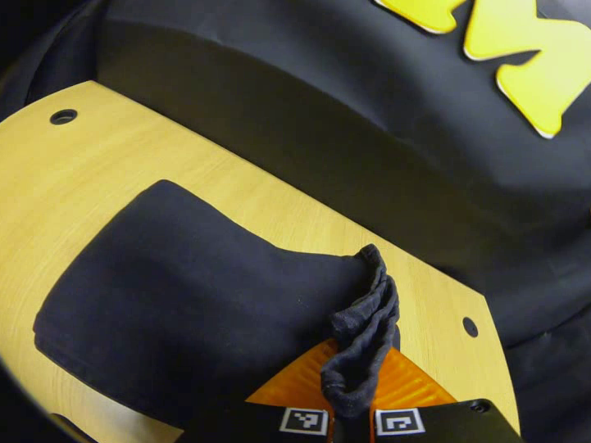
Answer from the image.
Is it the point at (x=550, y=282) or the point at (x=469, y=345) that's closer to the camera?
It looks like the point at (x=469, y=345) is nearer.

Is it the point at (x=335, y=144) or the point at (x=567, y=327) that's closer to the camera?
It looks like the point at (x=335, y=144) is nearer.

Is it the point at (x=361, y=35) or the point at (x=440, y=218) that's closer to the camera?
It looks like the point at (x=361, y=35) is nearer.

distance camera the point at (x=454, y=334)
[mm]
It's 350 millimetres away.

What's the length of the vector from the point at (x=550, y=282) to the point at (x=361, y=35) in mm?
It comes to 739 millimetres.

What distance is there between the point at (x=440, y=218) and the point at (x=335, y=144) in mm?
Somewhere around 216 millimetres.

